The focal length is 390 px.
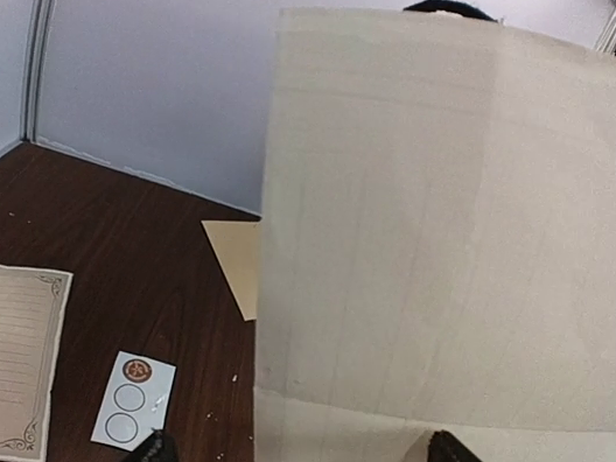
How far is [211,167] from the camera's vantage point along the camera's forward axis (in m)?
0.743

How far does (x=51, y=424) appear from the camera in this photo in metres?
0.287

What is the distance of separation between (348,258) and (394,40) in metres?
0.048

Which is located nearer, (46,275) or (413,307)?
(413,307)

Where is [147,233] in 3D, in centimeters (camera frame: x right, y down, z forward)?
(-24.5, 0.3, 56.7)

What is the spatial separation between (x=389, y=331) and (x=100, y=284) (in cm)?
46.4

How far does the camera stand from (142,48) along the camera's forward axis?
0.617 meters

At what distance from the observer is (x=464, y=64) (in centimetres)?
7.2

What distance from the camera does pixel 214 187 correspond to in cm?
76.5

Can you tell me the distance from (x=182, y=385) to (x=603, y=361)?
0.399m

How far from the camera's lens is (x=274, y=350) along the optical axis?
3.71 inches

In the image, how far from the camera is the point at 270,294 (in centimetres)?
9.1

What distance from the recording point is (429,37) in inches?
2.82

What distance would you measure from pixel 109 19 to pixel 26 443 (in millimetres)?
674

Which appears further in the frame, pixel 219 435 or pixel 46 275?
pixel 46 275

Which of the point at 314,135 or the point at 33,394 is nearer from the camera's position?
the point at 314,135

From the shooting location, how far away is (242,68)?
645 millimetres

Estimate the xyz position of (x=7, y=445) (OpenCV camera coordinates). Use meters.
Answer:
(-0.273, 0.191, 0.246)

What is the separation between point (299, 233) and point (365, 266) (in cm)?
1.6

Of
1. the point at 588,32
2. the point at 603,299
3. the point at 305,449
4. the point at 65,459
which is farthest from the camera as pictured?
the point at 588,32

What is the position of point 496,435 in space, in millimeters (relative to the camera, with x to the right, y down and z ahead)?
(53, 56, 90)

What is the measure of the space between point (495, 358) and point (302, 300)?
5.0cm

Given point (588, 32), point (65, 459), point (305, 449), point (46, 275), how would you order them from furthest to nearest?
1. point (588, 32)
2. point (46, 275)
3. point (65, 459)
4. point (305, 449)
